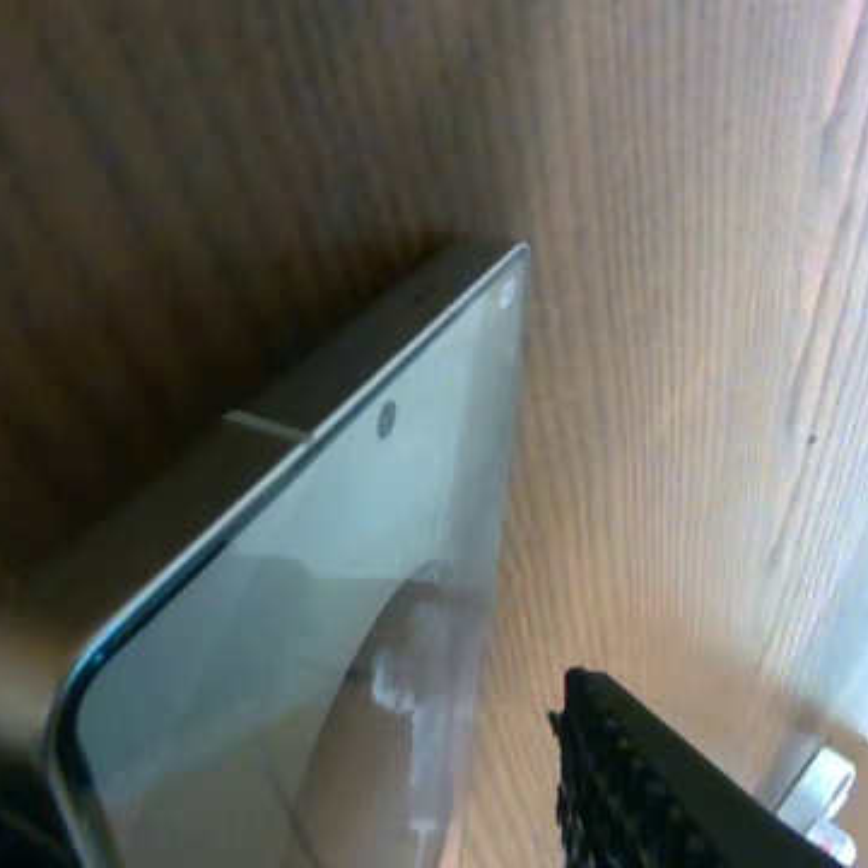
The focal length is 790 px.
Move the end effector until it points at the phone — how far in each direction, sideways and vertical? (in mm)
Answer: left: 17 mm and up: 12 mm
